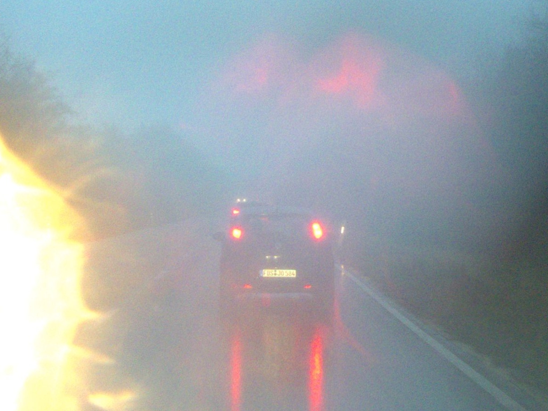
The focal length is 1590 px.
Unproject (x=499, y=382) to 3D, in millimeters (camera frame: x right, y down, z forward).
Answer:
(1884, 1464, 13259)

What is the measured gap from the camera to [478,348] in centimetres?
1689

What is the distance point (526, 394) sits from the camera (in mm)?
12503

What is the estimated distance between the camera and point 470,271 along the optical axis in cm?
3089

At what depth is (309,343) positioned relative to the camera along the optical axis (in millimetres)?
22007

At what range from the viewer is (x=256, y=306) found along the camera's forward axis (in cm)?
2202

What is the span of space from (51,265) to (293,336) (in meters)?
3.65

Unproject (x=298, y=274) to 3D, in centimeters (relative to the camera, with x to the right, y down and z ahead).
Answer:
(33, 95, 2204)

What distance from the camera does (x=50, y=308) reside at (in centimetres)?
2254

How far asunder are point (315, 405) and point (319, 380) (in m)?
0.38

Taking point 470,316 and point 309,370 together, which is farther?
point 309,370

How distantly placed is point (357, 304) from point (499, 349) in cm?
587

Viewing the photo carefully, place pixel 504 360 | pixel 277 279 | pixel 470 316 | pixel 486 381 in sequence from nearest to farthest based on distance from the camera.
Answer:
pixel 486 381 < pixel 504 360 < pixel 470 316 < pixel 277 279

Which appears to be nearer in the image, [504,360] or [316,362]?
[504,360]

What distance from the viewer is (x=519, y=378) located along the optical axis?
47.0ft

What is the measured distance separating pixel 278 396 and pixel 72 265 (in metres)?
3.53

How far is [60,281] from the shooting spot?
22.6m

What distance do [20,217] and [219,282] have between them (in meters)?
3.04

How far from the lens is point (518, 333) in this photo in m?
18.5

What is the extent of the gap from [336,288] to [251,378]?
1706 mm

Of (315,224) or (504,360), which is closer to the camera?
(504,360)

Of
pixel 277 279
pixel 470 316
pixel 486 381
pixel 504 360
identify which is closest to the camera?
pixel 486 381

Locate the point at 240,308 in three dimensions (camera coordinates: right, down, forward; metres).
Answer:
(-0.46, 1.42, 22.05)
